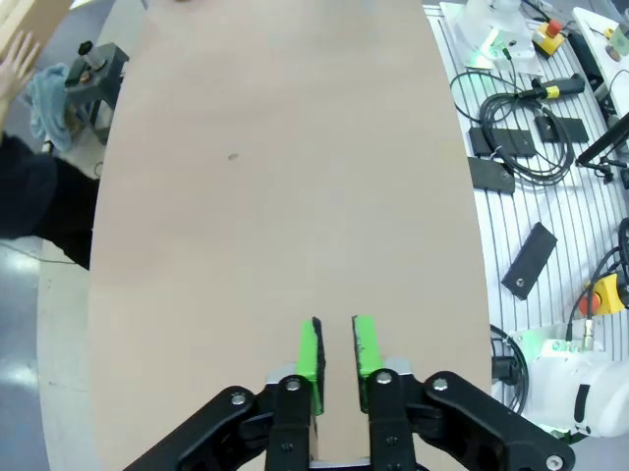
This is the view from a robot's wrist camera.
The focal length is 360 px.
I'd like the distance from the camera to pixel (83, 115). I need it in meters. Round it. about 1.37 meters
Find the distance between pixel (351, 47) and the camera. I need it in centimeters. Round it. about 56 centimeters
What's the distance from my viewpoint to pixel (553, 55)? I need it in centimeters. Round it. about 71 centimeters
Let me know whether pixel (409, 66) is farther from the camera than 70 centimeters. nope
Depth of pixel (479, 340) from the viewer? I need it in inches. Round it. about 17 inches
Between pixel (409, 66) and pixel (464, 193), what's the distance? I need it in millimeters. about 244 millimeters
